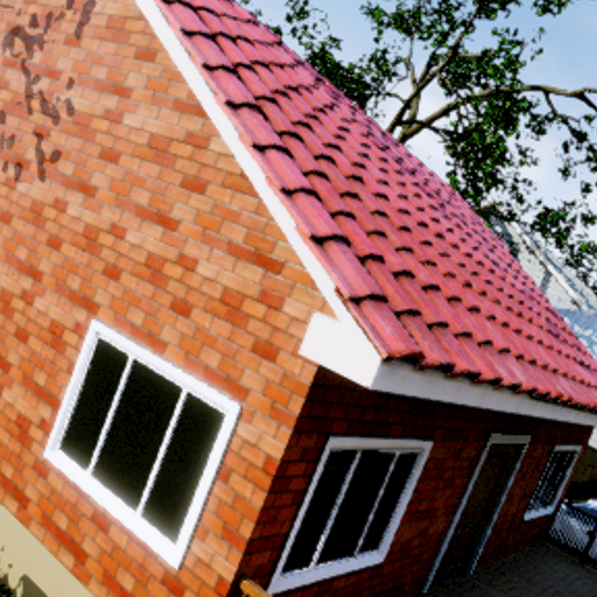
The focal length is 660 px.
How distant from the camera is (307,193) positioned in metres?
4.99

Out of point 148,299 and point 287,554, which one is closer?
point 287,554

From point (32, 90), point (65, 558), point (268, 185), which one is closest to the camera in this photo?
point (268, 185)

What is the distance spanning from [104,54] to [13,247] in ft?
7.26

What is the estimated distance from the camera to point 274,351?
4989mm

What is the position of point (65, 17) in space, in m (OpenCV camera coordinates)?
(-2.47, -2.97, 7.48)

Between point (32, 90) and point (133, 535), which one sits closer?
point (133, 535)

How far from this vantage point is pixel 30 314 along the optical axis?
689cm

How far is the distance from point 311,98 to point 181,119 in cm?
242

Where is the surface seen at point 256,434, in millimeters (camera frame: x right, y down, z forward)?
(-311, 1033, 4938)

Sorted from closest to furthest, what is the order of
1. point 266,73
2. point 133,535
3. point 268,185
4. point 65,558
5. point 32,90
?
point 268,185 → point 133,535 → point 65,558 → point 266,73 → point 32,90

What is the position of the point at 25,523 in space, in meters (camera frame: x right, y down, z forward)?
(-2.59, 2.17, 6.32)

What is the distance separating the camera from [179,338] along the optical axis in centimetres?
559

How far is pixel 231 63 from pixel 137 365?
289 cm

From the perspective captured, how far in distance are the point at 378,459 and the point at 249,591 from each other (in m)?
1.80

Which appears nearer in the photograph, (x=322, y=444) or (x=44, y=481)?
(x=322, y=444)

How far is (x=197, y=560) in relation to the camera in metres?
5.02

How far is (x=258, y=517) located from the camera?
15.7ft

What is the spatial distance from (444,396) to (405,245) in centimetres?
177

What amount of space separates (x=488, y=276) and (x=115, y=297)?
521cm

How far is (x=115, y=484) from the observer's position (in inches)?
226

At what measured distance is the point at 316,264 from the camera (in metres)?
4.55

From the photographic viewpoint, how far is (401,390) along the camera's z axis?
14.6 feet
